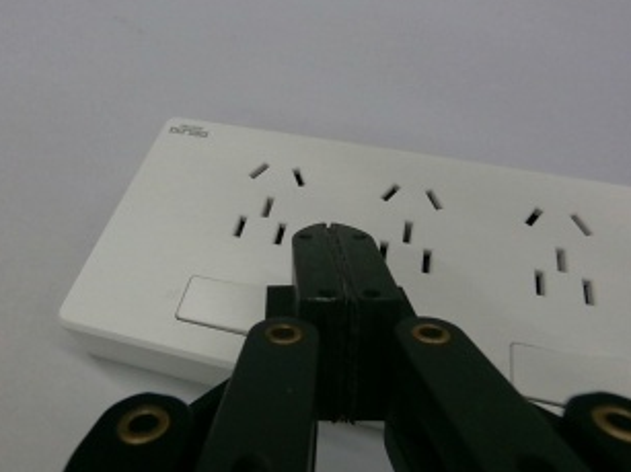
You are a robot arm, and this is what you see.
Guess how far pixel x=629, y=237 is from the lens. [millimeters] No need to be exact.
around 137 millimeters
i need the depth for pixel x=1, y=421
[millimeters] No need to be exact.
around 125 millimeters
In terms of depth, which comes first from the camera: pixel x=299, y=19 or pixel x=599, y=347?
pixel x=599, y=347
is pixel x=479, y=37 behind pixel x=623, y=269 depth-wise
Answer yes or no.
yes
